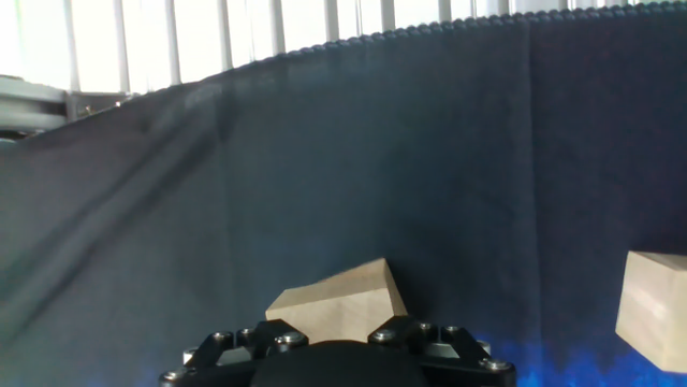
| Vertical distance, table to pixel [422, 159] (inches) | 0 |
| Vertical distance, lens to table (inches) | 14 |
